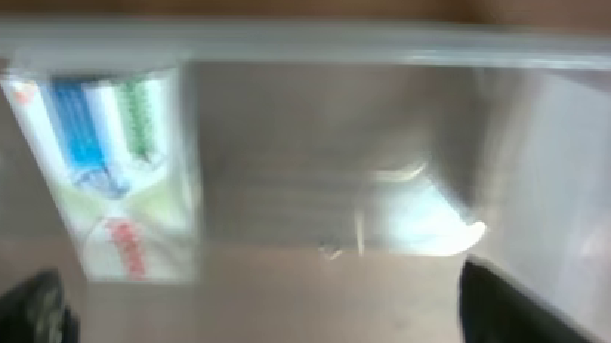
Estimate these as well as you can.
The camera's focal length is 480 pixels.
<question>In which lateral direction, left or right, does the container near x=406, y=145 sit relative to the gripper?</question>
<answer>Right.</answer>
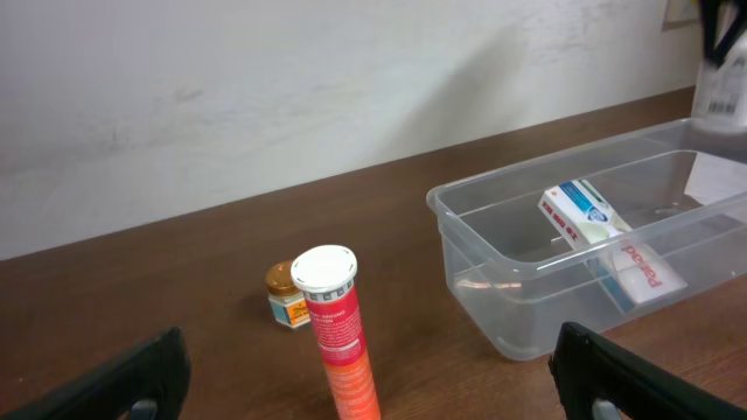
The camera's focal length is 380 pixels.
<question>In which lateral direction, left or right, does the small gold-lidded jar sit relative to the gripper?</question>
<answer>Left.</answer>
